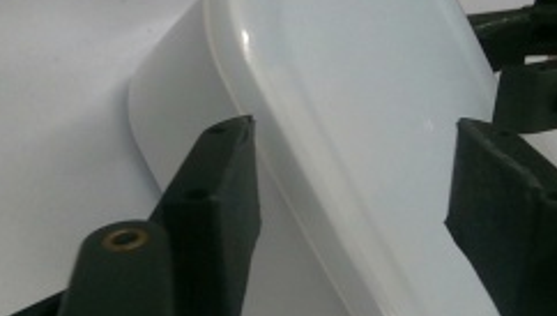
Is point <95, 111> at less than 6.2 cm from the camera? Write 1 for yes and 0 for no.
0
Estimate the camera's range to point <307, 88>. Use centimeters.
Approx. 10.9 cm.
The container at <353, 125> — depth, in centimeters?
Approx. 11.6 cm.
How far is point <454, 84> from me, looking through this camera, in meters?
Approx. 0.156 m.
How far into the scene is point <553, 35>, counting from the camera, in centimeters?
Approx. 20.6 cm.
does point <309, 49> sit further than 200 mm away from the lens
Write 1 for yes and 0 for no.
0
